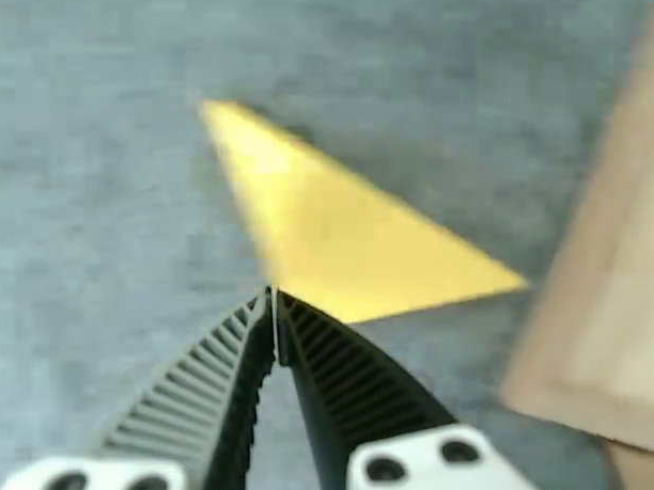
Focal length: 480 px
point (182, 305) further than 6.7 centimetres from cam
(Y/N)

Y

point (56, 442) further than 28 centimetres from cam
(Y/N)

N

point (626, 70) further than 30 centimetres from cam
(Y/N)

N

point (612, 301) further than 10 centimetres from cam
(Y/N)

Y

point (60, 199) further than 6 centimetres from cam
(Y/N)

Y

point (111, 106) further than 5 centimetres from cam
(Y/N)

Y

